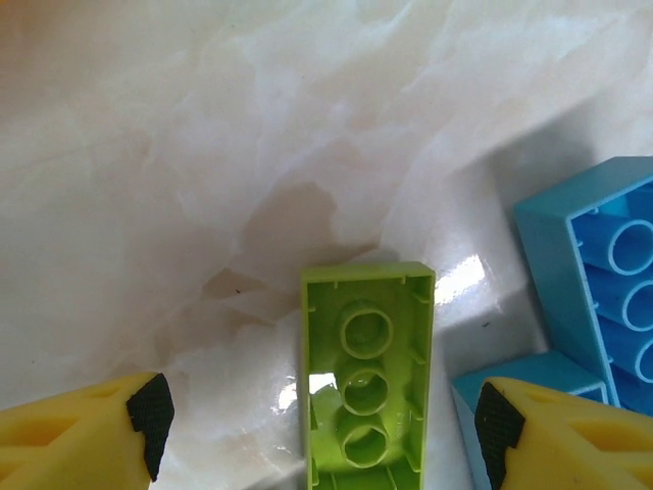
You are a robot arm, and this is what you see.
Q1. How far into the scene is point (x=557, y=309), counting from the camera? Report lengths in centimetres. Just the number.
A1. 10.4

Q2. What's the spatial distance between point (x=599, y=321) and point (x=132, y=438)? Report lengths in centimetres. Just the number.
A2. 11.7

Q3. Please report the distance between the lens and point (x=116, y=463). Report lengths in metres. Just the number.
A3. 0.072

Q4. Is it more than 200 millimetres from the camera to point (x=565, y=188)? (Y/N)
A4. N

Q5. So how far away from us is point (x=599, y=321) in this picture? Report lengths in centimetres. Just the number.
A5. 10.7

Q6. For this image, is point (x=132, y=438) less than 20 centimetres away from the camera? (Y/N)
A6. Y

